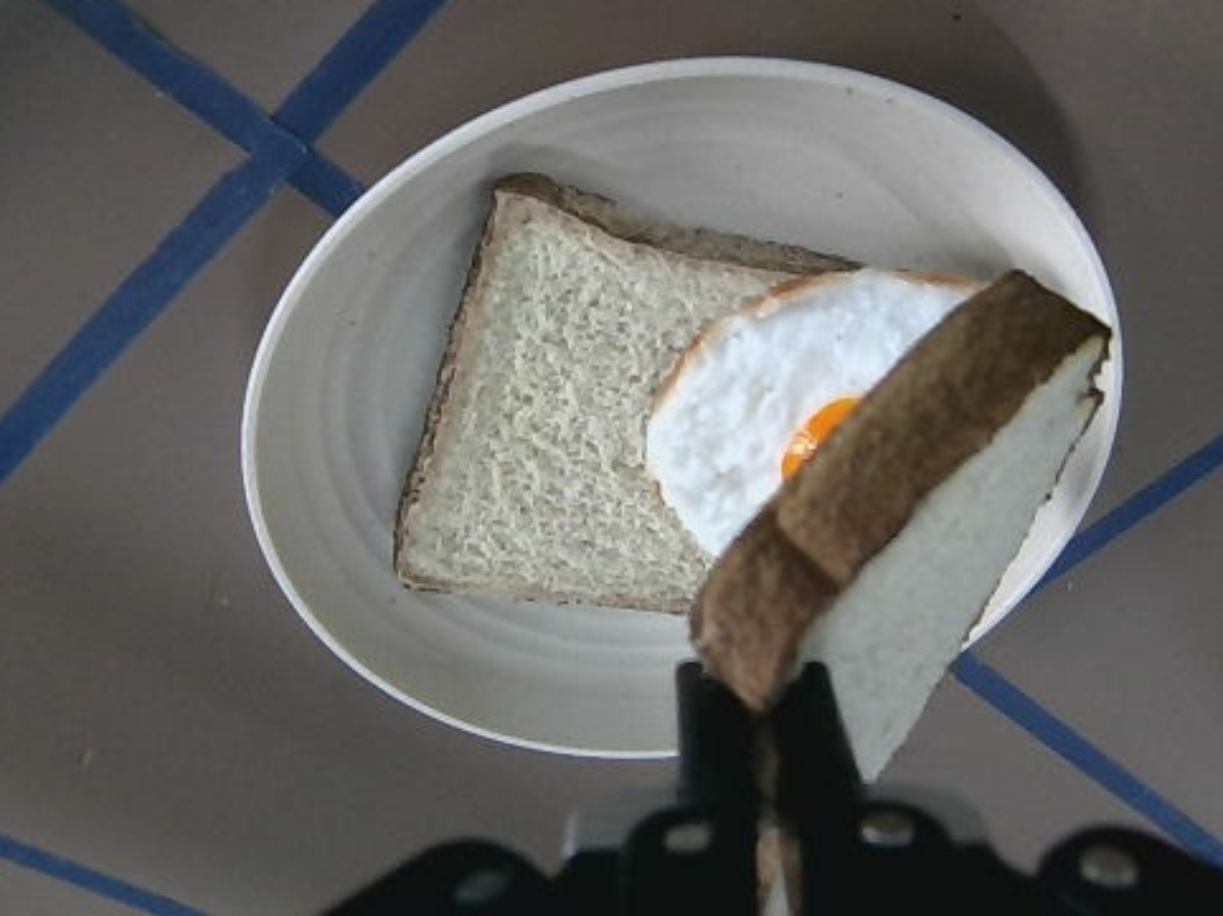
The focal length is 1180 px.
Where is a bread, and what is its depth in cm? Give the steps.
Pixel: (871, 562)
Edge pixels: (801, 664), (1035, 283)
Size in the image = sqrt((1035 - 801)^2 + (664 - 283)^2) = 447 px
Actual size: about 6.1 cm
Depth = focal length * actual size / size in the image = 1180 * 6.1 / 447 = 16.1 cm
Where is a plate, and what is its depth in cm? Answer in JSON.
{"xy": [853, 166], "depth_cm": 25.0}
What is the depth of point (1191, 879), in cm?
10.2
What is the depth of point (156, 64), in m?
0.23
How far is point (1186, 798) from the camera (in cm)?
41.5
